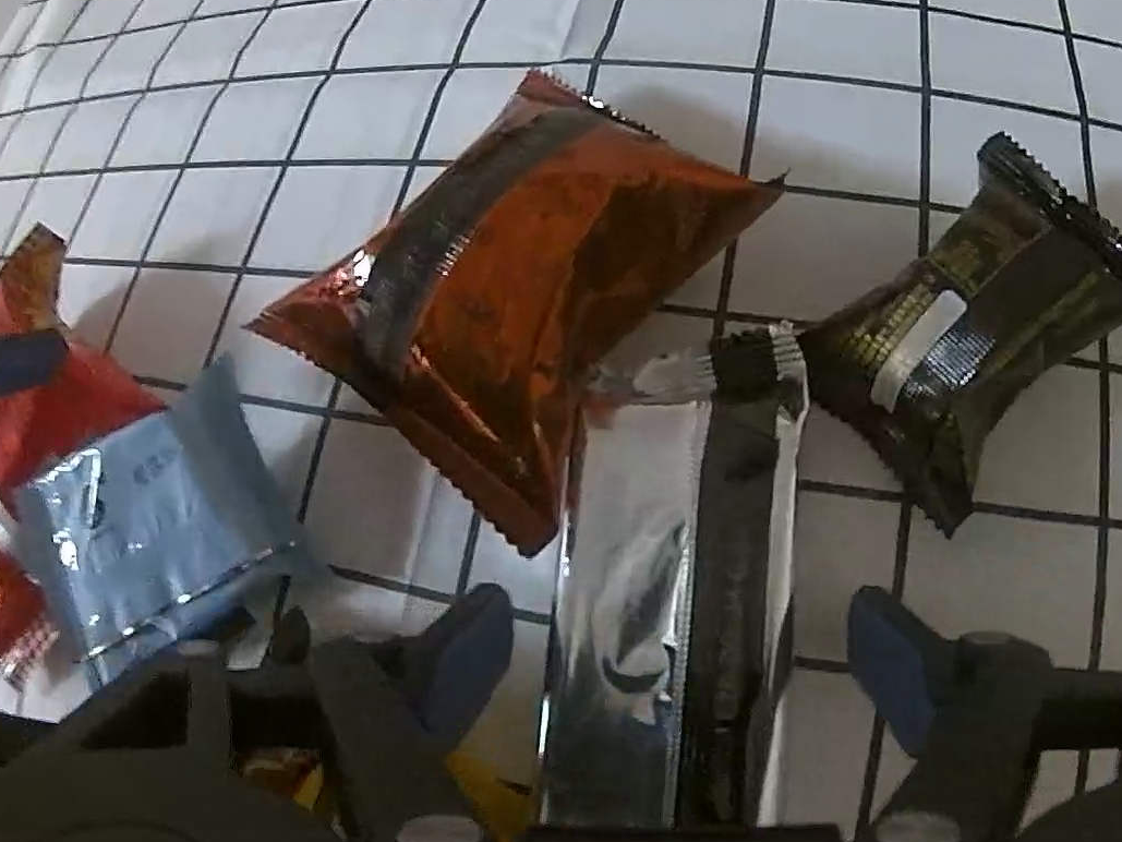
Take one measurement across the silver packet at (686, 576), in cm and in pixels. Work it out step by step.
Actual size ≈ 4.4 cm
Endpoints: (561, 568), (791, 583)
Apparent size = √((791 - 561)² + (583 - 568)²) = 230 px
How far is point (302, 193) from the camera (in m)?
0.218
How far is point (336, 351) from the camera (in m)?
0.158
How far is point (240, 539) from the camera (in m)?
0.162
